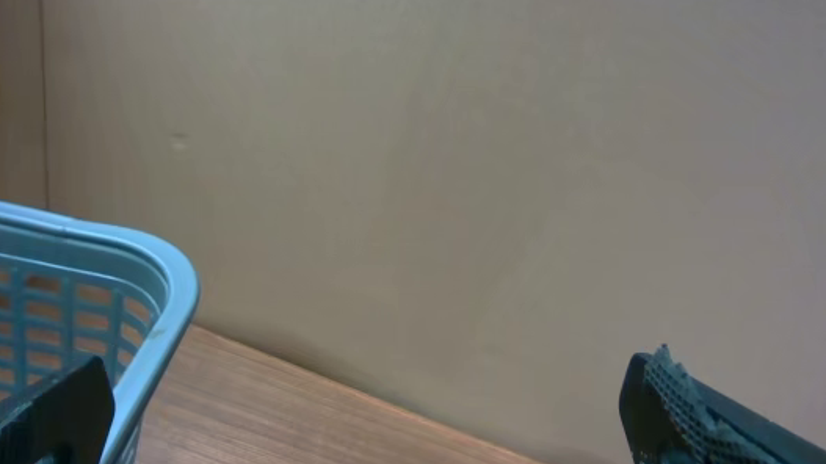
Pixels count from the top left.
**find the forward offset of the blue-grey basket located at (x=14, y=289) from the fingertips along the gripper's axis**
8.7 inches

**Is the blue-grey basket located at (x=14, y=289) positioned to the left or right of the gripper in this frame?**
left

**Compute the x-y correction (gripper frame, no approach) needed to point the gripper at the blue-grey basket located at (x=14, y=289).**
9.8 inches left / 5.4 inches down

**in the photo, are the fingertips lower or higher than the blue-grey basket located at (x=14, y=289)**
lower

